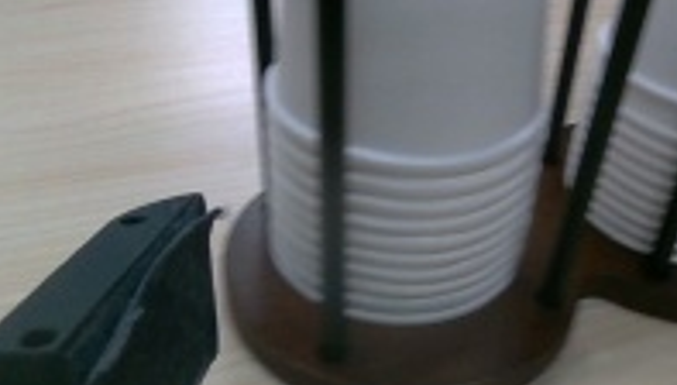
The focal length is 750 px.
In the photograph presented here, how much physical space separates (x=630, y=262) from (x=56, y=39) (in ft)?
0.923

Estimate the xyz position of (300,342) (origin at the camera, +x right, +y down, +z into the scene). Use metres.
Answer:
(-0.009, 0.039, 0.196)

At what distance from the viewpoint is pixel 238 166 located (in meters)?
0.282

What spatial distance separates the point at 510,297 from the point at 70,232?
0.141 meters

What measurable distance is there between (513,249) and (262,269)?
2.82 inches

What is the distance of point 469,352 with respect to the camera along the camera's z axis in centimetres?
19.5

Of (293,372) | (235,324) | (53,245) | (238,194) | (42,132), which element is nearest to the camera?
(293,372)

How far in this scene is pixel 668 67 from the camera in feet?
0.647

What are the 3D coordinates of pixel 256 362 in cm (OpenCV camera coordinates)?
(-2.2, 4.6, 20.5)

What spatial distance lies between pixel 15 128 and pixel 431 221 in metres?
0.191

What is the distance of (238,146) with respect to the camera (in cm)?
29.3

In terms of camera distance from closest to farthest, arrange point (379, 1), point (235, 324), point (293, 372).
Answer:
1. point (379, 1)
2. point (293, 372)
3. point (235, 324)

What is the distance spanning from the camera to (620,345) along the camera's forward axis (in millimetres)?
210

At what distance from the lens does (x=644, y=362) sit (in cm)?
20.5

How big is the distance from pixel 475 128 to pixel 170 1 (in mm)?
280

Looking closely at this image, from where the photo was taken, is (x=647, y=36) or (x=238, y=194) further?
(x=238, y=194)

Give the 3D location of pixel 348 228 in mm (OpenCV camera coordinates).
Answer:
(3, 9, 186)

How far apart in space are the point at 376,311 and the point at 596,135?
73 millimetres

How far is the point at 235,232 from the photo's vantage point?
23.2 cm

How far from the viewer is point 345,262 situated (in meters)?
0.177

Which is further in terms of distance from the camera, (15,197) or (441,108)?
(15,197)

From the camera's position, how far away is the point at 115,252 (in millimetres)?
83

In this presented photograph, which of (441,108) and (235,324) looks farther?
(235,324)
